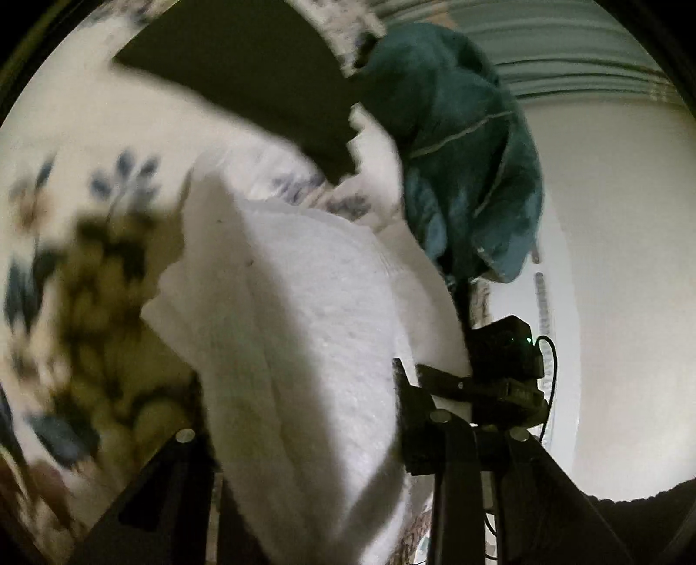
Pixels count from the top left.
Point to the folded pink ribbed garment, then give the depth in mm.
I can't see the folded pink ribbed garment here.
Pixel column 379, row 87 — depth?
Depth: 398 millimetres.
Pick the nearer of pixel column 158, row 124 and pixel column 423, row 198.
pixel column 158, row 124
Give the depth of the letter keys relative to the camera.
This photo doesn't show any letter keys.
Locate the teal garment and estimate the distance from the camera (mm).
column 461, row 156, 479 millimetres
